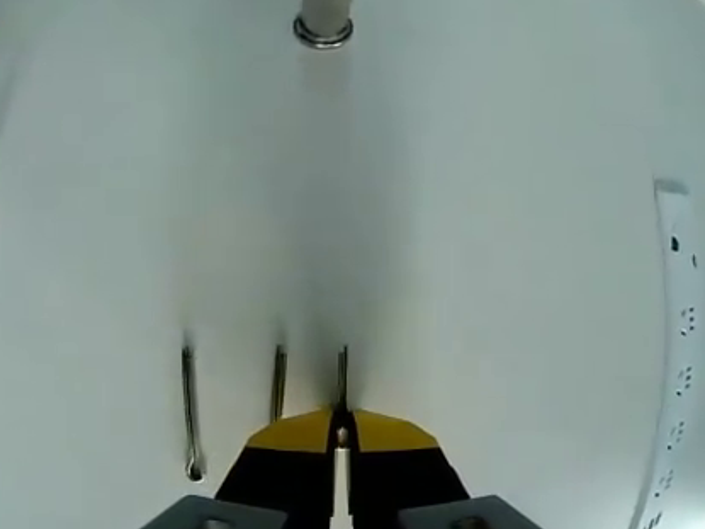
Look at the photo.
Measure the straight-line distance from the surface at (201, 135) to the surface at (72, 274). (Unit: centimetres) Approximately 7.7 centimetres.
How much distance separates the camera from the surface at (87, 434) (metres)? Its depth is about 0.104 metres.
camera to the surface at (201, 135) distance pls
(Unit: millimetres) Depth: 123 millimetres.
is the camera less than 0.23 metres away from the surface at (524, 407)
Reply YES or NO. YES
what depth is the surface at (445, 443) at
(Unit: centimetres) 12.8 centimetres from the camera.
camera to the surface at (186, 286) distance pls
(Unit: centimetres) Estimated at 11.8 centimetres.
